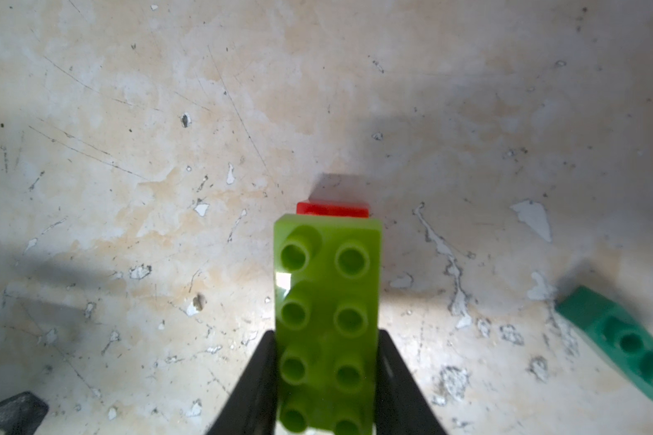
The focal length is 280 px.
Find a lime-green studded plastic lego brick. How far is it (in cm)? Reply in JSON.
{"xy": [616, 333], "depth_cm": 10.0}
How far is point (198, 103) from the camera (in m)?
0.15
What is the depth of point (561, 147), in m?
0.12
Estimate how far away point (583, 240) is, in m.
0.12
